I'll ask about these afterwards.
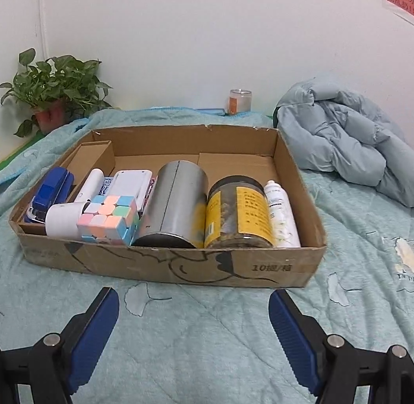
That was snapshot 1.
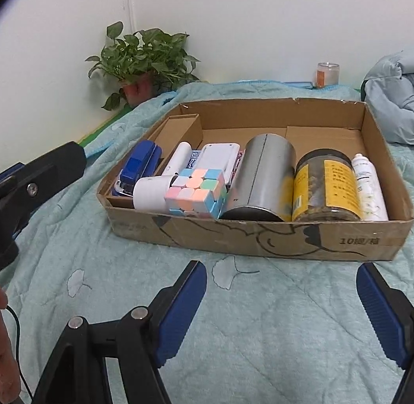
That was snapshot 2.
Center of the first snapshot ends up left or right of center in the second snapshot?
right
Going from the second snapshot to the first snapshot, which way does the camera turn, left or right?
right
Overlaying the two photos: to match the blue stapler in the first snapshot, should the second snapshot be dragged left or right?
left
